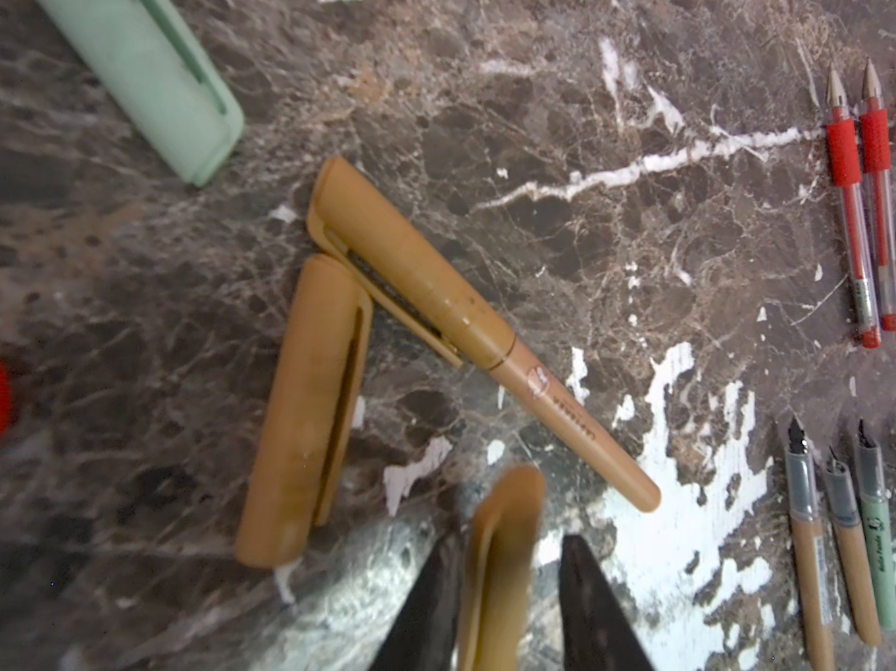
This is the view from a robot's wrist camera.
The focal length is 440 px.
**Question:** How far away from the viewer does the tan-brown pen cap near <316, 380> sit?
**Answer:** 91mm.

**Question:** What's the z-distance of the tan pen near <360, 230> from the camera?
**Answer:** 95mm.

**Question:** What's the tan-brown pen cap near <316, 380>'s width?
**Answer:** 17mm.

